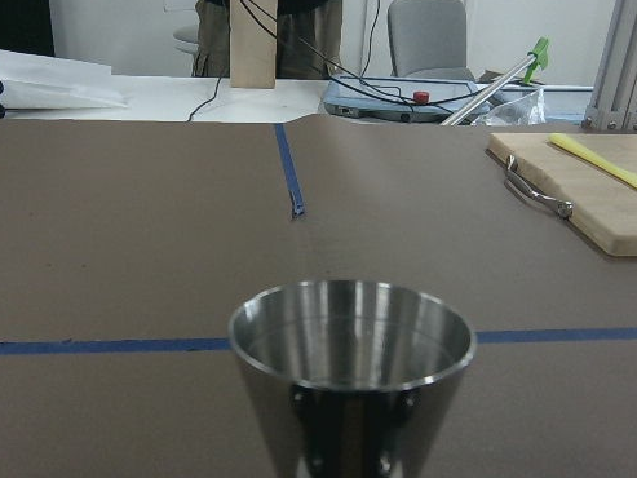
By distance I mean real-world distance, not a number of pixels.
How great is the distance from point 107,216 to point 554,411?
32.7 centimetres

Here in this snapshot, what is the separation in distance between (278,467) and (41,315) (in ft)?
0.681

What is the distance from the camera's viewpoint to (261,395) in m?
0.173

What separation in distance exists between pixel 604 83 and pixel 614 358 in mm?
457

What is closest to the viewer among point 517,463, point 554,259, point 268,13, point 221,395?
point 517,463

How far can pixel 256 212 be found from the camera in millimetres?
468

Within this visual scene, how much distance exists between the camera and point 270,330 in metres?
0.203

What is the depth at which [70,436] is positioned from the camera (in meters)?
0.260

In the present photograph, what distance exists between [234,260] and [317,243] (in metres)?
0.063

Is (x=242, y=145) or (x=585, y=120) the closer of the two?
(x=242, y=145)

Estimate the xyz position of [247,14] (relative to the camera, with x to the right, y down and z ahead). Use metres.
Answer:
(-0.141, -0.446, 1.176)

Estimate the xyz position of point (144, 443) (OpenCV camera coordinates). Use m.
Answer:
(-0.075, 0.088, 0.258)

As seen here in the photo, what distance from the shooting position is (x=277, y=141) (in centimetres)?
62.4

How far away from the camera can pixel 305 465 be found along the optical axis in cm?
17.3

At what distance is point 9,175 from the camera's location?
0.507 m

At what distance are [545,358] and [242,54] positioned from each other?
1.027 m

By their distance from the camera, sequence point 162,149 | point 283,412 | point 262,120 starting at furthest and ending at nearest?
point 262,120 > point 162,149 > point 283,412

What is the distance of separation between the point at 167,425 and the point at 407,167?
372mm

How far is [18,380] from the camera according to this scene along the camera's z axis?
0.942 feet

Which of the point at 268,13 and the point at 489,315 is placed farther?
the point at 268,13

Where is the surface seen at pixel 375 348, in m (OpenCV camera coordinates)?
(0.020, 0.038, 0.212)

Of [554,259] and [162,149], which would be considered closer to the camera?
[554,259]

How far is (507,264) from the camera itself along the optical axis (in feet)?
1.363
